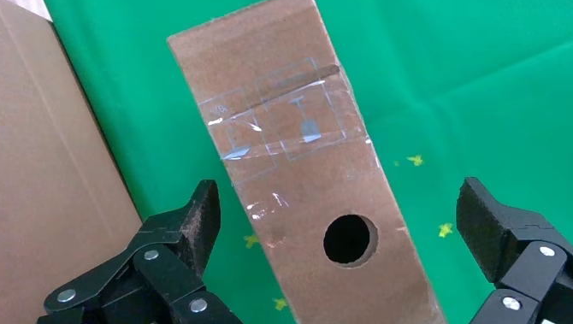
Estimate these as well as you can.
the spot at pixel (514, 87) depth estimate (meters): 0.37
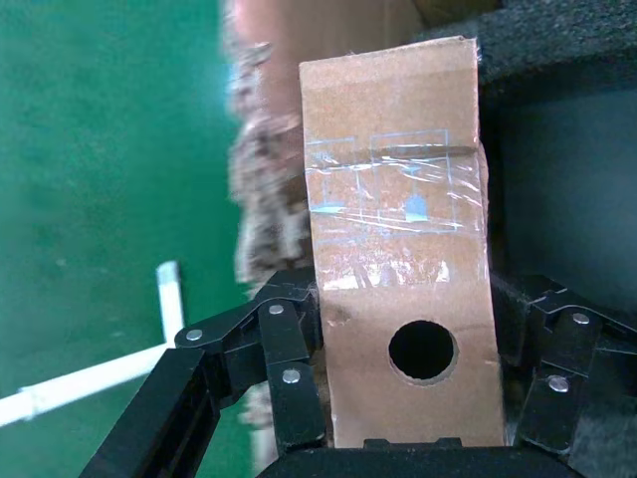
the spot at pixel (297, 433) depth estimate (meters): 0.08
